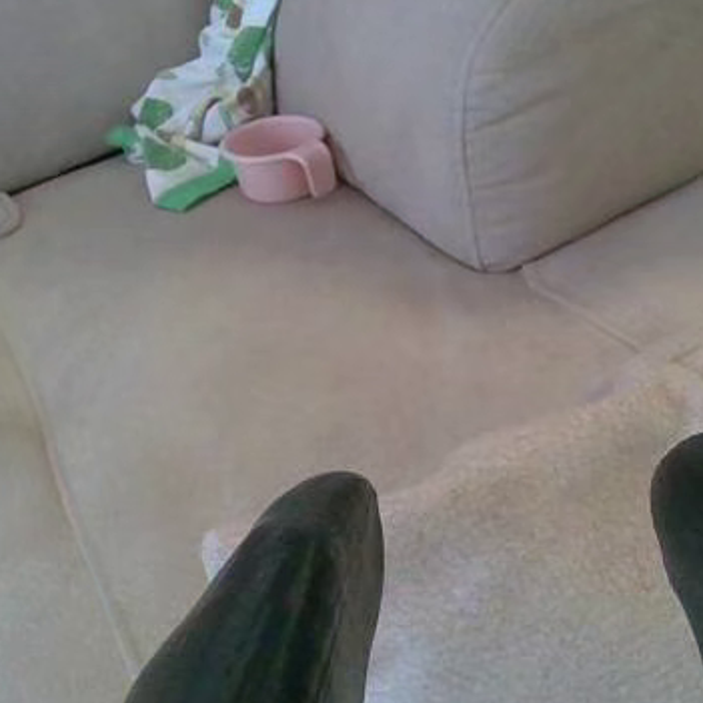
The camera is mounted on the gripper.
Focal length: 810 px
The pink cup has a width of 6.7 cm.
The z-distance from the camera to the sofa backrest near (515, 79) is 42.4 cm.
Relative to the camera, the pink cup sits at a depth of 56.4 cm.
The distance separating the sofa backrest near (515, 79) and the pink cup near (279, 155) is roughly 20.6 cm.
